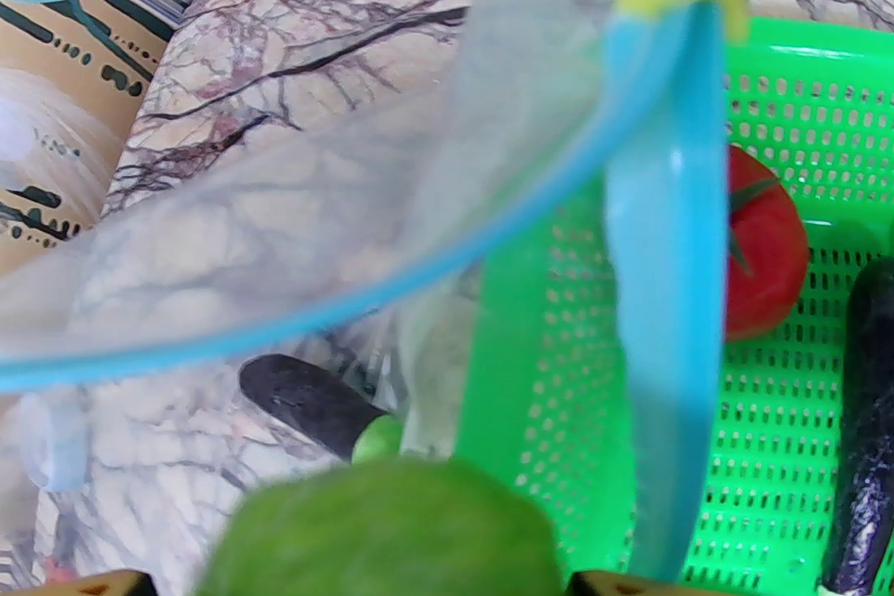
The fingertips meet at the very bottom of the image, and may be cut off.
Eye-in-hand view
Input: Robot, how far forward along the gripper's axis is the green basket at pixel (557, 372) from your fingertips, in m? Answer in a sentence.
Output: The gripper's remaining advance to be level with the green basket at pixel (557, 372) is 0.087 m.
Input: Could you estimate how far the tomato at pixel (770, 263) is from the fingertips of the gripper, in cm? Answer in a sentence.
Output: The tomato at pixel (770, 263) sits 15.0 cm from the gripper's fingertips.
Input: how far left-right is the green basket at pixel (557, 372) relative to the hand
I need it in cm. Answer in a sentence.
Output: With respect to the gripper tips, the lateral displacement of the green basket at pixel (557, 372) is 6.3 cm to the right.
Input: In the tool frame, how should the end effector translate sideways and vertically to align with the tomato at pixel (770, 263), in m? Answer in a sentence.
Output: It's 0.129 m to the right and 0.032 m up in the gripper's frame.
